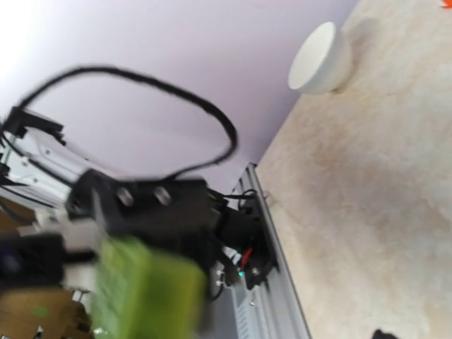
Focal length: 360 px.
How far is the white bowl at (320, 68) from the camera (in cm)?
52.7
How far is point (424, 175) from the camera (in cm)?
31.7
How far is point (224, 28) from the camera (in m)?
0.64
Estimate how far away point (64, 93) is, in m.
0.68
